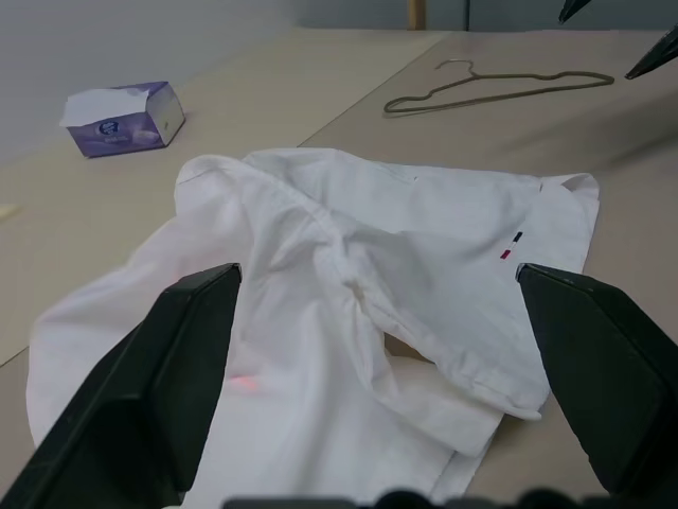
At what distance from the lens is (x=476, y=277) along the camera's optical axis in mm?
277

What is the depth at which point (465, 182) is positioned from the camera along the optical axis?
1.148 feet

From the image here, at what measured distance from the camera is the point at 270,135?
1.708 ft

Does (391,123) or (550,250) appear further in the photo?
(391,123)

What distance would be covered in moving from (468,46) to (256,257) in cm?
63.0

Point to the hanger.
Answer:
[498,89]

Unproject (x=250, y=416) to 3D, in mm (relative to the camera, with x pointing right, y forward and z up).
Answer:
(-47, 223, -87)

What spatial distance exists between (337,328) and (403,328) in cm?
3.9

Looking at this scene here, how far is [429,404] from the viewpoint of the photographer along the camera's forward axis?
199 mm

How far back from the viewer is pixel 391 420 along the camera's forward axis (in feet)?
0.682

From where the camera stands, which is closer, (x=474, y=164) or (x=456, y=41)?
(x=474, y=164)

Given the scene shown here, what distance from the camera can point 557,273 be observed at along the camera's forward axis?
91mm

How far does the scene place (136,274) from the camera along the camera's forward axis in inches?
10.13

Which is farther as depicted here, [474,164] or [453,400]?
[474,164]

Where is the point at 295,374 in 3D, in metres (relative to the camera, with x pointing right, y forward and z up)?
(-0.023, 0.219, -0.063)

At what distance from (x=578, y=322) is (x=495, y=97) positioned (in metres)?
0.492

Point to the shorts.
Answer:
(350, 319)

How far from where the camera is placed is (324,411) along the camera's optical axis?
20.6 centimetres

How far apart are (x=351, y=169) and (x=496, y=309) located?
0.658 ft
